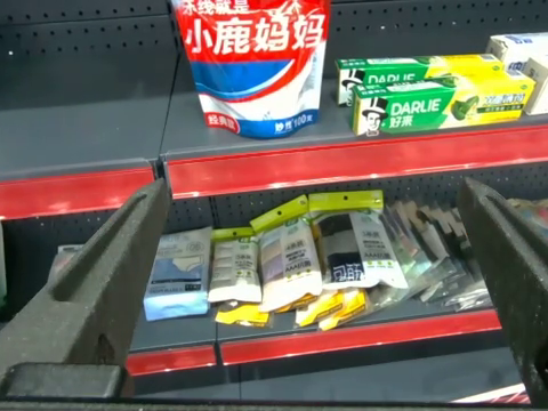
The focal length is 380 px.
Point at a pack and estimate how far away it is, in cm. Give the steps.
Position in the image: (254, 39)
Edges: (192, 69), (322, 69)
Span in pixels = 322 − 192 = 130 px
True span ≈ 12.9 cm
Depth = focal length × true span ÷ span in pixels = 380 × 12.9 ÷ 130 = 37.7 cm
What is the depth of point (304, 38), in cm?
35.7
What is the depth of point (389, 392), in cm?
102.9
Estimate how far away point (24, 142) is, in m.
0.423
